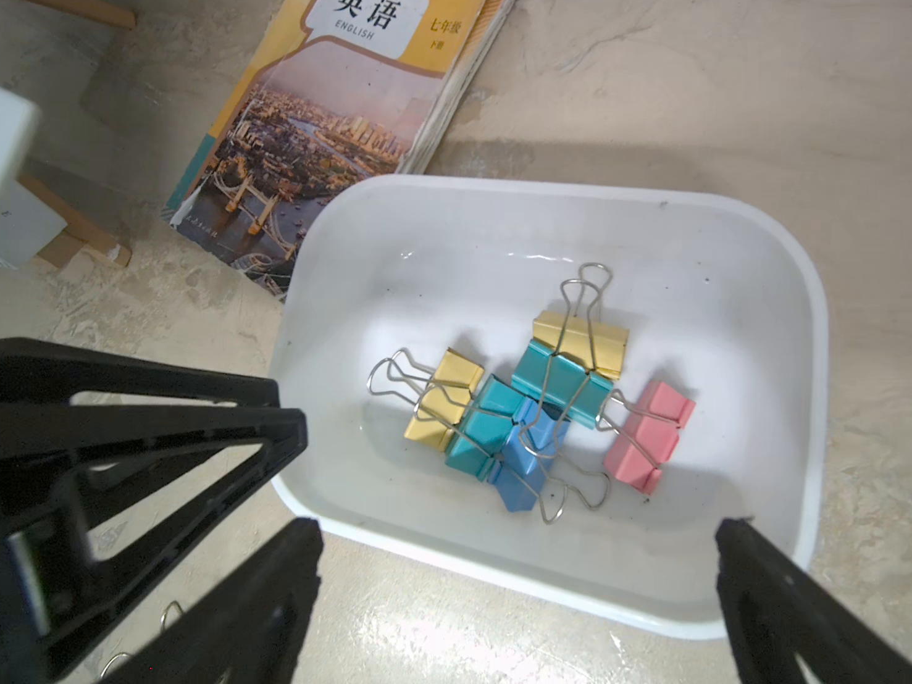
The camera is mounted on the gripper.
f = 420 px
**Check whether the width of the blue clip at 575,384 is under 0.01 m.**
No

**What is the real-world size of the blue clip at 575,384 at its longest?**
About 0.049 m

**Work out how far the book at 341,106 is from the blue clip at 575,384.**
About 0.249 m

**farther from camera: the book or the blue clip at 575,384?**
The book

